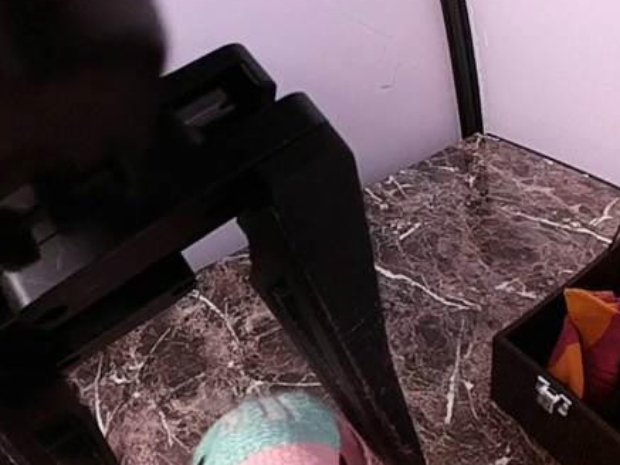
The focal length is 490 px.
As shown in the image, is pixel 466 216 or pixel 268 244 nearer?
pixel 268 244

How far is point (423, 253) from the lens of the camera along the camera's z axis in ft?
1.787

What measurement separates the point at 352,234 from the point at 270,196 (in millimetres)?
18

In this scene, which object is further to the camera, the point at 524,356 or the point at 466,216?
the point at 466,216

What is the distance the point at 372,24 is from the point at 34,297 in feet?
2.228

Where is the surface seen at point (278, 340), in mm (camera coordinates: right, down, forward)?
(-31, 110, 484)

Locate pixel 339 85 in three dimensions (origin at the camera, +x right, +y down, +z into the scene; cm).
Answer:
(4.4, -20.9, 67.4)

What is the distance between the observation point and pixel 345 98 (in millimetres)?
686

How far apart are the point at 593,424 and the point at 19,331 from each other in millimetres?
301

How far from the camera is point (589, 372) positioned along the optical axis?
30.5 centimetres

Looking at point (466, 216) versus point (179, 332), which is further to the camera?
point (466, 216)

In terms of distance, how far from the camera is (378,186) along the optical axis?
2.273 ft

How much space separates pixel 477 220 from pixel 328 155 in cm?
51.6

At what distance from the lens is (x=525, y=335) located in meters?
0.333

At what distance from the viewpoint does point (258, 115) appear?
91 millimetres

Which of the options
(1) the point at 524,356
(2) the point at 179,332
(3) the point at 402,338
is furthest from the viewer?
(2) the point at 179,332

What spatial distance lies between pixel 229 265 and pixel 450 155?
0.368 m

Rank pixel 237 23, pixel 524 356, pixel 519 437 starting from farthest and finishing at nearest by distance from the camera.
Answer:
pixel 237 23 → pixel 519 437 → pixel 524 356

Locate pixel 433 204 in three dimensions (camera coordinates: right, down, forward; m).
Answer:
(0.161, -0.036, 0.619)

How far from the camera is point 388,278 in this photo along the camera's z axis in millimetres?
523

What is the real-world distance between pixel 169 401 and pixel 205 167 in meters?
0.417

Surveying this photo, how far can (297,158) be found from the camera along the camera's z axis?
0.090 m

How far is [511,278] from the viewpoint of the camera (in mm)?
474
